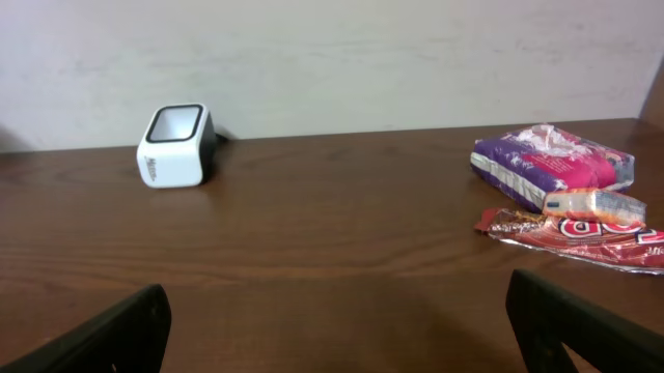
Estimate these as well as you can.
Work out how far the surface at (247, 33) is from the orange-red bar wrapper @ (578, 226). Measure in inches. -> Straight line: 20.0 in.
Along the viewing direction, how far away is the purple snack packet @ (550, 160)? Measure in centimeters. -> The depth is 37.5 cm.
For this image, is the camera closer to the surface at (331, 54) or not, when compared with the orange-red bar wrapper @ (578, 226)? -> No
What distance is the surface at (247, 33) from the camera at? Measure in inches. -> 20.8 in.
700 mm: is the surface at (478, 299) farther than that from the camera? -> No
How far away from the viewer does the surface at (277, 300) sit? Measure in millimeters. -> The camera is 302 mm from the surface at (277, 300).
